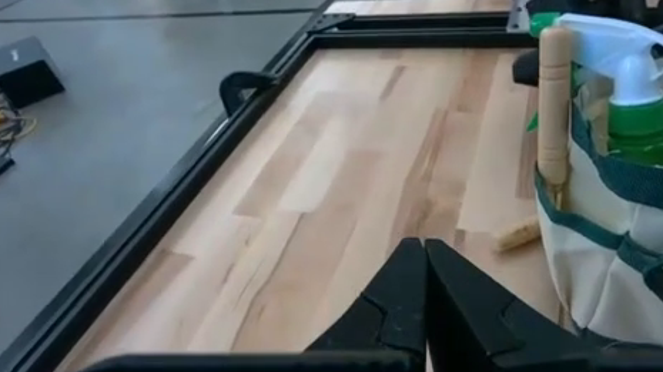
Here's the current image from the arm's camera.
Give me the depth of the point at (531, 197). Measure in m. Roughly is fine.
0.39 m
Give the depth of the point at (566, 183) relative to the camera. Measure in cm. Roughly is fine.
24 cm
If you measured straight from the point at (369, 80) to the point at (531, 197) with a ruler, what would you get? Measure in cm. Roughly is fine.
29 cm
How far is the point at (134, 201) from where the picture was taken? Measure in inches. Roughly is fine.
80 in
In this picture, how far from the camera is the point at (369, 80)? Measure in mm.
602 mm
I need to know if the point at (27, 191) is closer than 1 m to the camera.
no
